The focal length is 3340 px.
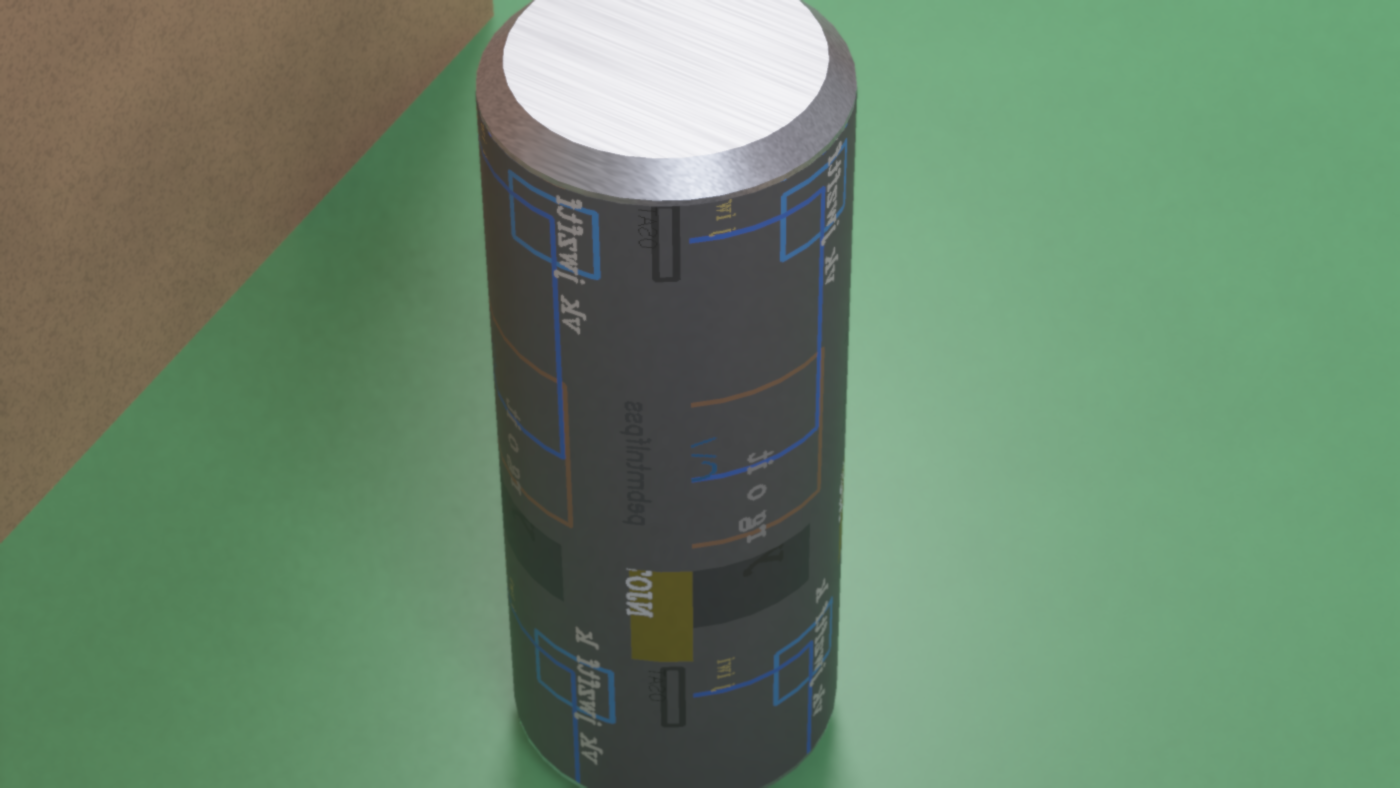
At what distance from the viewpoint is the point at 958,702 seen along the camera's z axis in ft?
1.814

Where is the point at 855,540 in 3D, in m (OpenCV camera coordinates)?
(0.027, 0.025, 0.580)

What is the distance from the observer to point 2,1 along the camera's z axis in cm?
52.9

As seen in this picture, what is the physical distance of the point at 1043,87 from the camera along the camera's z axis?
673mm

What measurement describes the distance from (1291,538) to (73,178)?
0.715 feet

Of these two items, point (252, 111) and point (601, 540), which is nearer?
point (601, 540)

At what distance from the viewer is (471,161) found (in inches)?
25.86

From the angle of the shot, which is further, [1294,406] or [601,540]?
[1294,406]

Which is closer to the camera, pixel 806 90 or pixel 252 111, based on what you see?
pixel 806 90

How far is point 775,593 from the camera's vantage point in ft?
1.654

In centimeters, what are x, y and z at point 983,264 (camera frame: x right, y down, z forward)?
(5.4, -2.5, 63.3)

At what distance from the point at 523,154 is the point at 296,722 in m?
0.138

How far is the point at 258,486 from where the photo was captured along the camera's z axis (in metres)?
0.591

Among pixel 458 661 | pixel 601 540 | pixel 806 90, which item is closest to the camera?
pixel 806 90

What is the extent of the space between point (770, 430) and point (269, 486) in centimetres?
14.1

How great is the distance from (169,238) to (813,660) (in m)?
0.153

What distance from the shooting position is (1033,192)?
2.129 feet

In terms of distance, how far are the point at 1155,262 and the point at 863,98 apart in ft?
0.242

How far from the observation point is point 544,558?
503 mm

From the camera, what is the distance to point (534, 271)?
46.3 cm

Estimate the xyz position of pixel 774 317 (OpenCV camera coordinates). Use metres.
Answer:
(0.010, -0.011, 0.465)

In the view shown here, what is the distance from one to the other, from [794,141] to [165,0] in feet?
0.540

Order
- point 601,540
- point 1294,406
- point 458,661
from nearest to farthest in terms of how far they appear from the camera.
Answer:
1. point 601,540
2. point 458,661
3. point 1294,406
